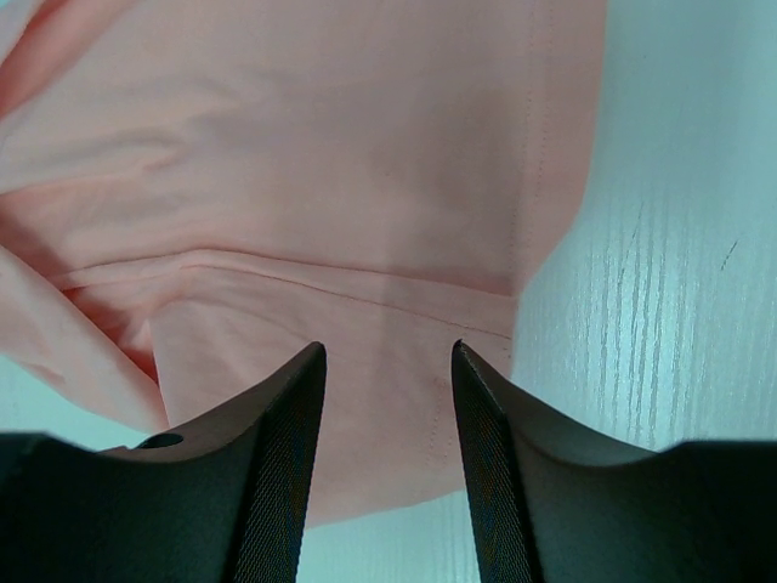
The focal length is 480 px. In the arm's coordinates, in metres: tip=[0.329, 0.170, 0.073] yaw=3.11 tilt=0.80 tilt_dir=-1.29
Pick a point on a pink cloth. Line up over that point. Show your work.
Pink cloth: at (240, 181)
Where the gripper would land: (424, 322)
Error right in the picture ≈ -0.081 m
Error up in the picture ≈ 0.058 m
Picture right, in the arm's axes = (cos(yaw), sin(yaw)) = (cos(3.11), sin(3.11)) = (-1.000, 0.032)
Picture up, in the arm's axes = (-sin(yaw), cos(yaw)) = (-0.032, -1.000)
Move = error right × picture right + error up × picture up = -0.081 × (-1.000, 0.032) + 0.058 × (-0.032, -1.000) = (0.079, -0.061) m
New position = tip + move = (0.329, 0.170) + (0.079, -0.061) = (0.408, 0.109) m
Distance to move = √(0.079² + (-0.061)²) = 0.100 m
Lined up before moving (within 0.02 m)? 0.100 ≥ 0.02, so no
